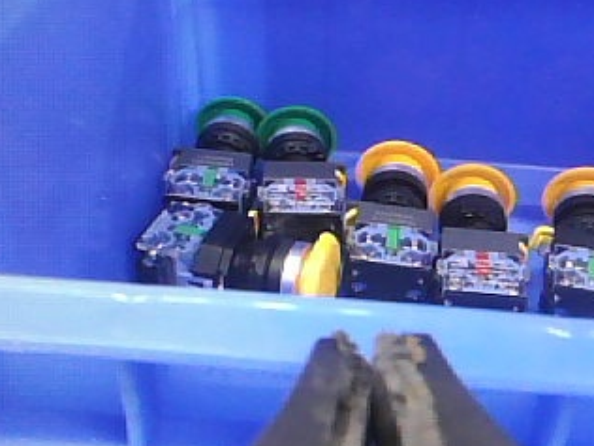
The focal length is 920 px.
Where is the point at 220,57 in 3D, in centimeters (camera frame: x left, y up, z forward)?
(3.7, 8.0, 44.6)

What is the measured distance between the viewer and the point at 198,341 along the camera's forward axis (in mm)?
134

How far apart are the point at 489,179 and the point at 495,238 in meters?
0.04

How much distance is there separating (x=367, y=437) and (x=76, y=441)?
70mm

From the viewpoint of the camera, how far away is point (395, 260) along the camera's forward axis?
36.1 cm

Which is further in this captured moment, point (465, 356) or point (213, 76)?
point (213, 76)

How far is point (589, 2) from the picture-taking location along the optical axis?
409mm

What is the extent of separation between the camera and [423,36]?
429 mm

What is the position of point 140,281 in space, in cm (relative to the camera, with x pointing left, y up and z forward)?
(6.2, -2.3, 37.2)

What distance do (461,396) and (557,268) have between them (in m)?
0.28

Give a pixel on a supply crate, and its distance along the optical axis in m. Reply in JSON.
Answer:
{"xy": [329, 313], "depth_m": 0.138}

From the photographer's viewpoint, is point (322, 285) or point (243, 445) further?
point (322, 285)

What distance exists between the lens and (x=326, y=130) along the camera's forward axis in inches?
17.34

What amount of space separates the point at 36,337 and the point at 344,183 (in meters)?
0.28

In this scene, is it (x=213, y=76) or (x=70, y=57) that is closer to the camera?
(x=70, y=57)

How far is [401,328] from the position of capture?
13.6cm

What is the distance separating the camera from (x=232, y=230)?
370 mm

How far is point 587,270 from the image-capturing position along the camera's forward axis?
35.9 cm
